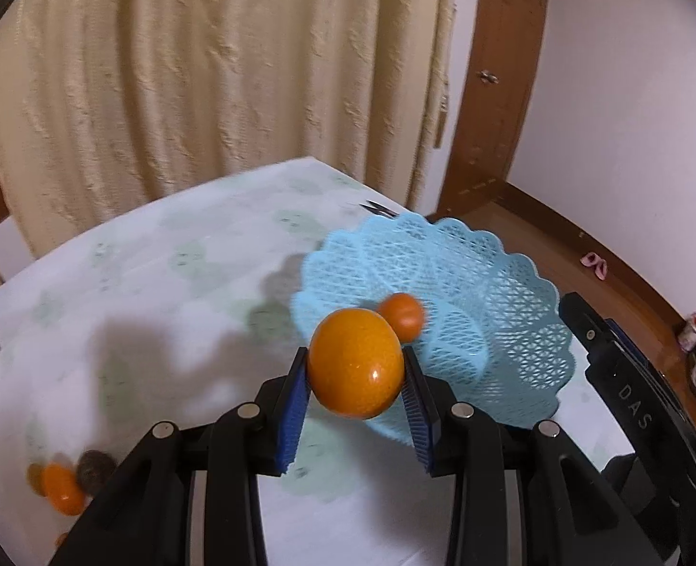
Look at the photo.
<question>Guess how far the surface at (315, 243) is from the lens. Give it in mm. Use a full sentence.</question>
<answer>In this image, the depth of the surface at (315, 243) is roughly 323 millimetres.</answer>
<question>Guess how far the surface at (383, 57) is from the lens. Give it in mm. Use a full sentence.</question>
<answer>In this image, the depth of the surface at (383, 57) is roughly 640 millimetres.</answer>
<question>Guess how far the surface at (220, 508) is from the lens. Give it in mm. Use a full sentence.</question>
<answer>In this image, the depth of the surface at (220, 508) is roughly 41 millimetres.</answer>
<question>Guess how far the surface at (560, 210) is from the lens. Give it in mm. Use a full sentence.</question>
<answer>In this image, the depth of the surface at (560, 210) is roughly 1783 millimetres.</answer>
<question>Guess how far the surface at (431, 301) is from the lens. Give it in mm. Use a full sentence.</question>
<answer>In this image, the depth of the surface at (431, 301) is roughly 267 millimetres.</answer>
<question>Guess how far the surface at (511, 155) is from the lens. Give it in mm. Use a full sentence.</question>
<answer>In this image, the depth of the surface at (511, 155) is roughly 1869 millimetres.</answer>
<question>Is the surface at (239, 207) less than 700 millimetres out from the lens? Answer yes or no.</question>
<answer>yes</answer>
